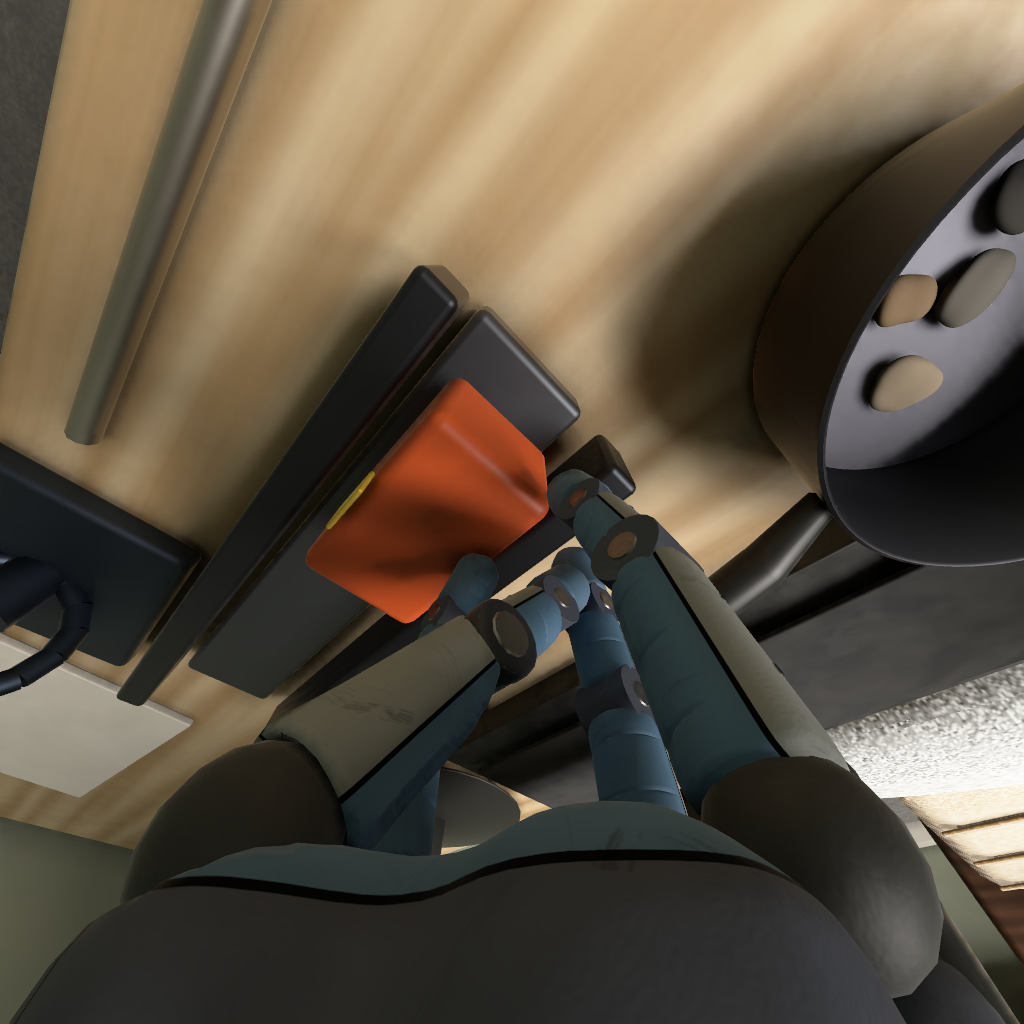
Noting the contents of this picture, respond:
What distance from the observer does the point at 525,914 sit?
0.023 metres

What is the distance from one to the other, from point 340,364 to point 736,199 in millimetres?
212

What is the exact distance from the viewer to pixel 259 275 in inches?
7.64

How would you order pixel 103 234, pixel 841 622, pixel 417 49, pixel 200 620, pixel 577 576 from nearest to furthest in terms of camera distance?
1. pixel 577 576
2. pixel 417 49
3. pixel 103 234
4. pixel 200 620
5. pixel 841 622

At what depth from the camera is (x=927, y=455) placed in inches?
9.10

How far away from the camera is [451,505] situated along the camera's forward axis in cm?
14.8

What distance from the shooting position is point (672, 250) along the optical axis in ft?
0.602

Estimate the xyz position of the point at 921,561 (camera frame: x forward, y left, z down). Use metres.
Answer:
(0.181, -0.195, 0.024)

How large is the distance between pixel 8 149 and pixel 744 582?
55.54 inches

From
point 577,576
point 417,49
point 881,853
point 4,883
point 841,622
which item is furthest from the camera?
point 4,883

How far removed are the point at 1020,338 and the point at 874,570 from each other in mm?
143

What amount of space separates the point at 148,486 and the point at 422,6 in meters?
0.305

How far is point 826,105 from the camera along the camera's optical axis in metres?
0.155

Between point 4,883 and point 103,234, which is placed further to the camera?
point 4,883

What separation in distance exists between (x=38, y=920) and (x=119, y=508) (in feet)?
2.924

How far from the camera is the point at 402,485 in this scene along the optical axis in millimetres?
143

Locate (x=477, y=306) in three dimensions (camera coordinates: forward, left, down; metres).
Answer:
(0.199, 0.018, -0.107)

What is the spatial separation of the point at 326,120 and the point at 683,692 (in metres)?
0.243

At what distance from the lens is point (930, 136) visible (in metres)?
0.146

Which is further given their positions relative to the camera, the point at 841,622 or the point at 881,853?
the point at 841,622

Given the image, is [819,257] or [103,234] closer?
[819,257]

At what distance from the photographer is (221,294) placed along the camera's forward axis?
19.9 cm

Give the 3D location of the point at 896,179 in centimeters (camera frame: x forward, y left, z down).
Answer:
(14.0, -14.2, -12.3)
